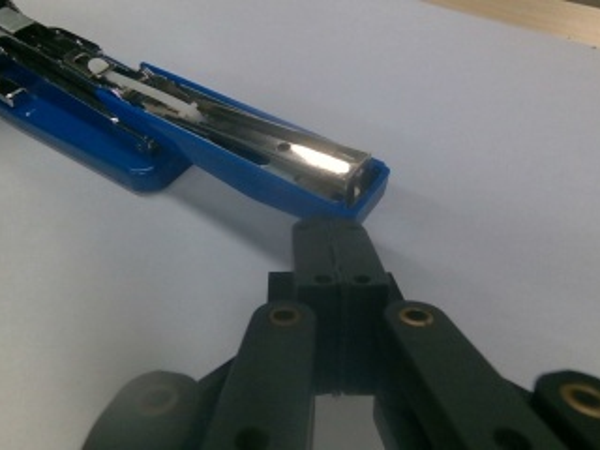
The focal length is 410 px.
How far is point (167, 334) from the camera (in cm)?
13.0
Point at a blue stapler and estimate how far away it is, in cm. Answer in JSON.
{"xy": [137, 122], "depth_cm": 15.6}
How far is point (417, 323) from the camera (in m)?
0.067
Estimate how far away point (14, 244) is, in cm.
15.3
